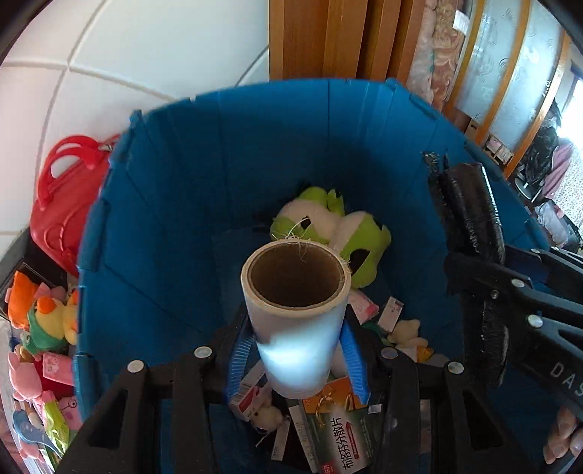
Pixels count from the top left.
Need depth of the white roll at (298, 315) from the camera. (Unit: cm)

Approx. 7.7 centimetres

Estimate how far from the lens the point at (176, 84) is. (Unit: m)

Approx. 0.382 metres

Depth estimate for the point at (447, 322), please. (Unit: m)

Approx. 0.248 metres

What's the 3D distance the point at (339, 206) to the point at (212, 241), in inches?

Approx. 9.8 inches

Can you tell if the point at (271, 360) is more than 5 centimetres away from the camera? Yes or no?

Yes

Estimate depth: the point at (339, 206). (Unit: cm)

Approx. 39.0 centimetres

